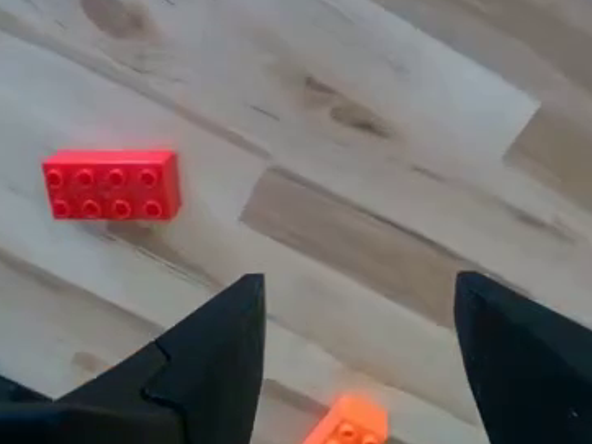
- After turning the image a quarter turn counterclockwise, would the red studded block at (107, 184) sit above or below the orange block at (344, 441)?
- Below
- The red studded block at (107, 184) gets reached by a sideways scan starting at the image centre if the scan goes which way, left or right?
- Left
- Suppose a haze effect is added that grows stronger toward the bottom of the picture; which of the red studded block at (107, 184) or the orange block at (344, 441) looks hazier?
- The orange block
